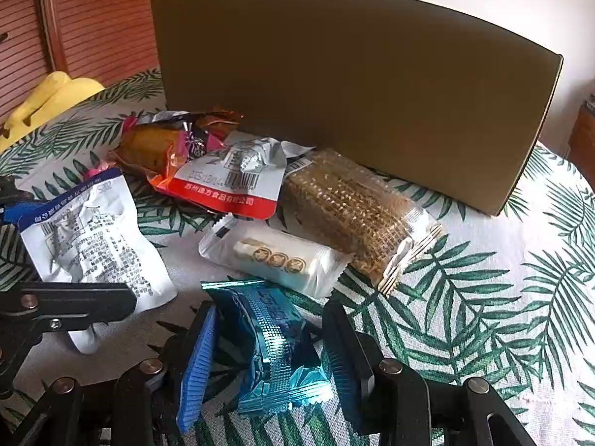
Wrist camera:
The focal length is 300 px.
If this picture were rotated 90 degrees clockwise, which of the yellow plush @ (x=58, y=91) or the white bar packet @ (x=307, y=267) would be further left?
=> The white bar packet.
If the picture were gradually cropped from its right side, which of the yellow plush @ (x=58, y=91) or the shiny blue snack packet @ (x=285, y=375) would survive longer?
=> The yellow plush.
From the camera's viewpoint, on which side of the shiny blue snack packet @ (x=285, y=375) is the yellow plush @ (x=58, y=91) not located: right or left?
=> Right.
